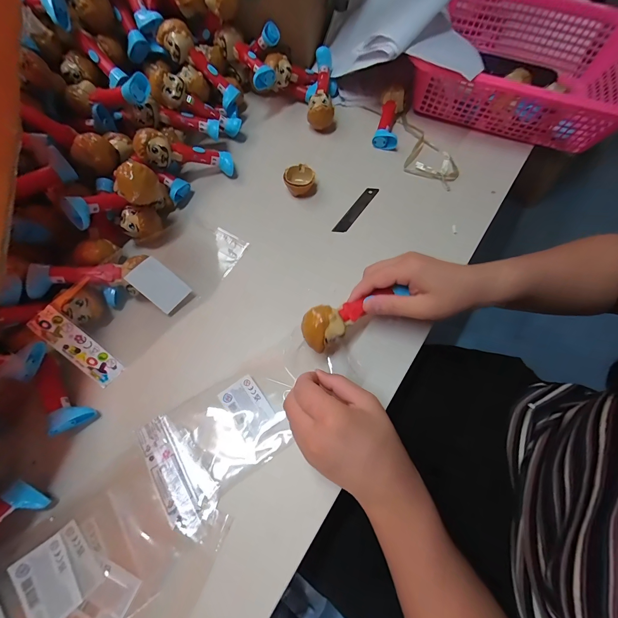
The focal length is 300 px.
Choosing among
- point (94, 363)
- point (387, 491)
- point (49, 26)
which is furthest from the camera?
point (49, 26)

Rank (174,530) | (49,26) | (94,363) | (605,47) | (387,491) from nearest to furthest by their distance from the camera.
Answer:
(387,491)
(174,530)
(94,363)
(49,26)
(605,47)

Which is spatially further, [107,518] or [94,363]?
[94,363]

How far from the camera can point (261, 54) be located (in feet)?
1.55

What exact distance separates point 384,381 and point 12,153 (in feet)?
1.31

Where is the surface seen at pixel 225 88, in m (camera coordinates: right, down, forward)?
(-0.129, -0.340, 0.456)

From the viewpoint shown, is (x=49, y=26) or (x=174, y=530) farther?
(x=49, y=26)

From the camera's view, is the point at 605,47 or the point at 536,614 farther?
the point at 605,47

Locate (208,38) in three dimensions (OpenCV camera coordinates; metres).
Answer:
(-0.158, -0.427, 0.468)

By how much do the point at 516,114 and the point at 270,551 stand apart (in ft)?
2.06

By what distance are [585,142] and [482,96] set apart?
6.83 inches

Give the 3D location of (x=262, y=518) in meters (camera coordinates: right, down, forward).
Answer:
(-0.043, 0.194, 0.275)

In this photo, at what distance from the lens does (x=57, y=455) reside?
29.6 centimetres

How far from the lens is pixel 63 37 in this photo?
40.2cm

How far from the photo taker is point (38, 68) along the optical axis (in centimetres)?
34.4

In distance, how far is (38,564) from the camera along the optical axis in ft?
0.84

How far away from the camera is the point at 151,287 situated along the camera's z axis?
1.113 feet

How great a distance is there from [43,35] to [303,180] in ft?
1.21

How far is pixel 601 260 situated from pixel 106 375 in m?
0.55

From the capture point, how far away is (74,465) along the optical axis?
293 millimetres

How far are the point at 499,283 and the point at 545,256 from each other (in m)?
0.09

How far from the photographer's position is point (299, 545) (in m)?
0.26

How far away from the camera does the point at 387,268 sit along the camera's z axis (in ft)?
1.00
